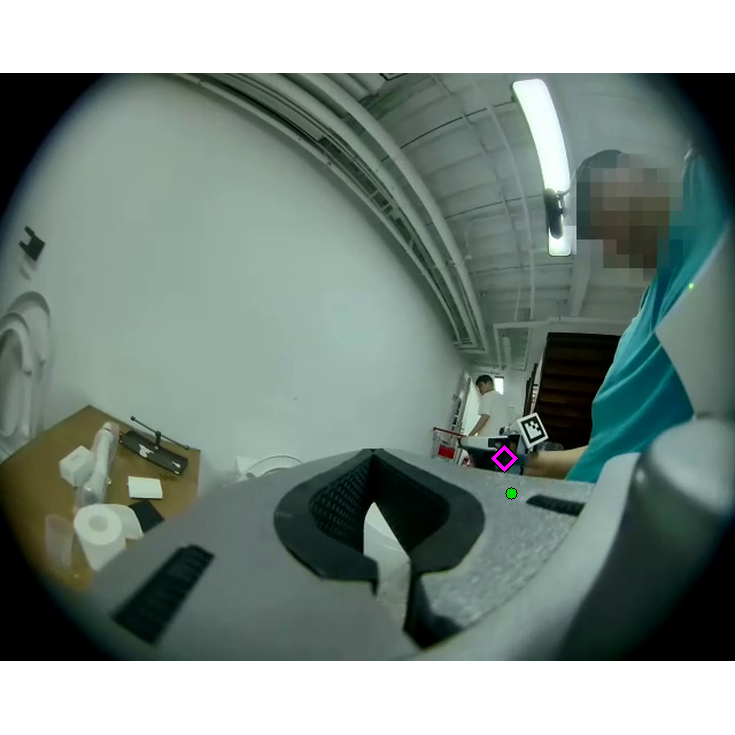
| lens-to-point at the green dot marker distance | 46 millimetres |
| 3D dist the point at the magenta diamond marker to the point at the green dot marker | 351 millimetres |
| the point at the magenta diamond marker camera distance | 277 millimetres |
